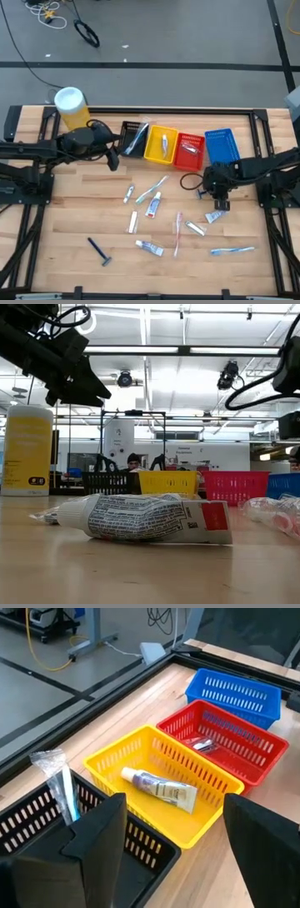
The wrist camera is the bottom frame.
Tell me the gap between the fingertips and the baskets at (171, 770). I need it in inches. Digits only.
10.0
